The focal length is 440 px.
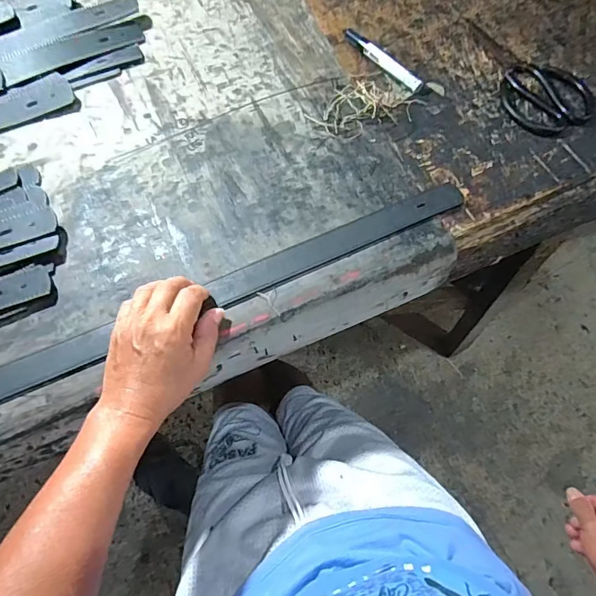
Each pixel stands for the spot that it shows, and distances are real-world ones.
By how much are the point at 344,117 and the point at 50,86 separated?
0.362 meters

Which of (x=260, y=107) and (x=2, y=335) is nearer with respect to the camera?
(x=2, y=335)

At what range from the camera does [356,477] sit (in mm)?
481

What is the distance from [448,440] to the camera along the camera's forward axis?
3.678 feet

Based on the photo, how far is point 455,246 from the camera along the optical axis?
0.470 metres

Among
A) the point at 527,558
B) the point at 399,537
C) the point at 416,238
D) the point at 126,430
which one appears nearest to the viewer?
the point at 126,430

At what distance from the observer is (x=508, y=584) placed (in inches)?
15.31

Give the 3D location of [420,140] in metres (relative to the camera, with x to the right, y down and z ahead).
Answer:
(0.148, -0.190, 0.526)

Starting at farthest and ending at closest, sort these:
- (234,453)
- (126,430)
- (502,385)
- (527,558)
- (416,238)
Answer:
(502,385) → (527,558) → (234,453) → (416,238) → (126,430)

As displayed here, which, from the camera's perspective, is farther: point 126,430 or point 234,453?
point 234,453

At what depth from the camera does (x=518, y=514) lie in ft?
3.414

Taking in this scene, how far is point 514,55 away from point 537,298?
872 millimetres

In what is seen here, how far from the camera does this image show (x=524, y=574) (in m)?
0.993

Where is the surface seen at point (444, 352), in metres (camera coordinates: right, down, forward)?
(0.404, 0.152, 1.205)

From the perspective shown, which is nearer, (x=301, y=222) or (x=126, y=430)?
(x=126, y=430)

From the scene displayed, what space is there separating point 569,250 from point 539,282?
0.486ft

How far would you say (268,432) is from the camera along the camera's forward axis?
664mm

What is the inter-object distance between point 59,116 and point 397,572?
60.7 centimetres

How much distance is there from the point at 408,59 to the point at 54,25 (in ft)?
1.522

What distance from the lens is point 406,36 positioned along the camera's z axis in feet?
1.972

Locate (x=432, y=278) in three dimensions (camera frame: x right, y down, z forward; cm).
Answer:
(15.0, -2.1, 48.8)

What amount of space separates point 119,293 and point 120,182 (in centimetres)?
14.1

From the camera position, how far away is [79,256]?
18.24 inches
